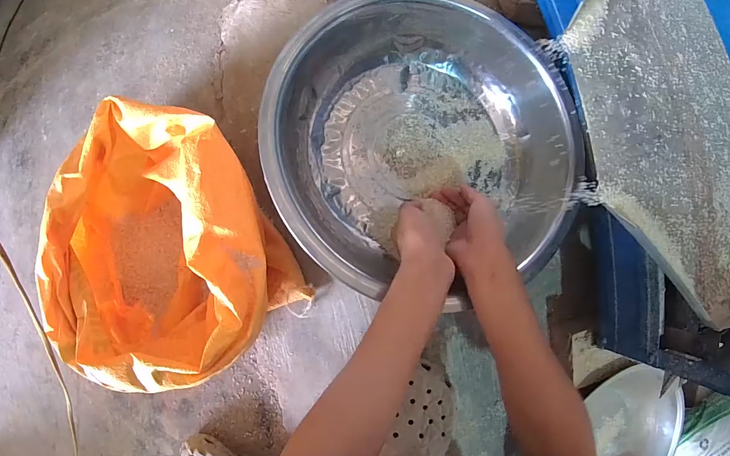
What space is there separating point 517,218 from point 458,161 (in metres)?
0.123

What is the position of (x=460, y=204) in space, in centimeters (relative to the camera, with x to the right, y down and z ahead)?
(13.0, -3.4, 50.7)

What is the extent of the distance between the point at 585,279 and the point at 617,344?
0.165m

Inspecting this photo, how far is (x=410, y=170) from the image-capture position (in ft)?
1.793

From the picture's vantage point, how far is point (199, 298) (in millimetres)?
519

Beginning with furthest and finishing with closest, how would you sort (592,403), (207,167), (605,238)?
(592,403)
(605,238)
(207,167)

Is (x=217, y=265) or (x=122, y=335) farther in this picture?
(x=122, y=335)

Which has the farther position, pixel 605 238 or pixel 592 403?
pixel 592 403

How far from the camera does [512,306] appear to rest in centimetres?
37.3

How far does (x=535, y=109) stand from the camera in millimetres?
509

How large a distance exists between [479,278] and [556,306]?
276 mm

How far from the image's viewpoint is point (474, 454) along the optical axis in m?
0.548

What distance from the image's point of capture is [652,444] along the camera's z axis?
531 mm

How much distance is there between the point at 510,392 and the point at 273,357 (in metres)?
0.365

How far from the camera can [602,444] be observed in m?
0.578

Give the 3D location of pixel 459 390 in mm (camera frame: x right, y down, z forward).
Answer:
(152, 256, 550)

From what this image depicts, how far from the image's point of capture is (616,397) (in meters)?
0.576

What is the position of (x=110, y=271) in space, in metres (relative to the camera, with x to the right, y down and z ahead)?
(-0.425, 0.059, 0.525)

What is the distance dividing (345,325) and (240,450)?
1.026 ft

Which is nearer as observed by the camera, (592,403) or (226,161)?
(226,161)

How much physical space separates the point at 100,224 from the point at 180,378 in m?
0.348

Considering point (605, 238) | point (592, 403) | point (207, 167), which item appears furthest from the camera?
point (592, 403)

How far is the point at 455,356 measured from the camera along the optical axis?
1.805 feet
